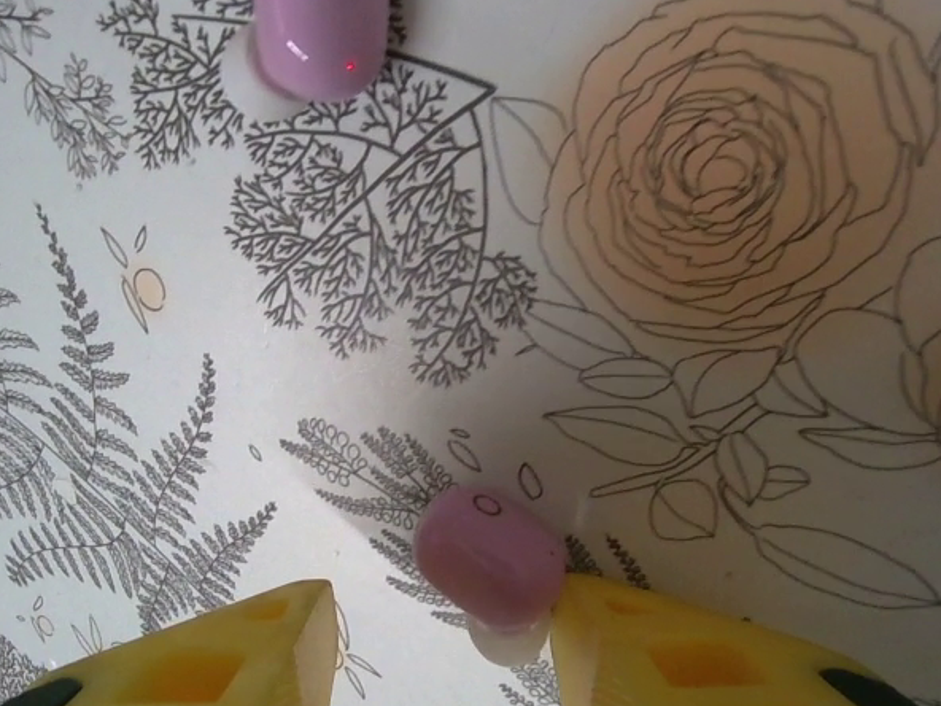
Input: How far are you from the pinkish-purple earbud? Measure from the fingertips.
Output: Looks like 1.5 cm.
